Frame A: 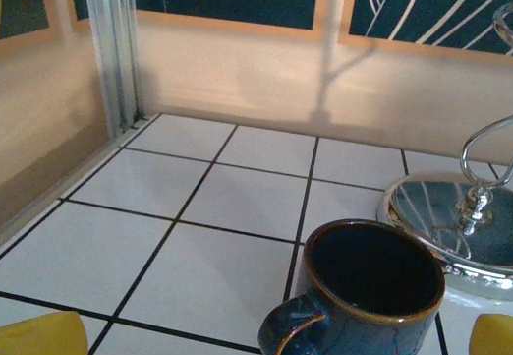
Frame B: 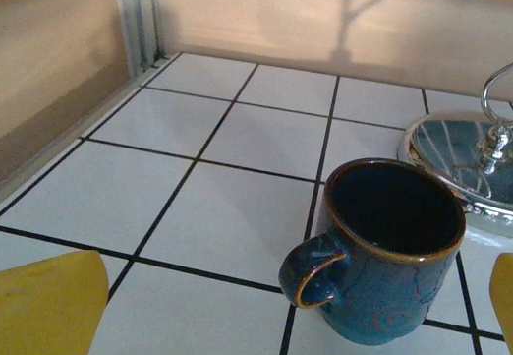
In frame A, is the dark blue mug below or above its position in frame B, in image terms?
below
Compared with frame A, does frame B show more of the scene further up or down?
down
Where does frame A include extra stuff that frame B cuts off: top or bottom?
top
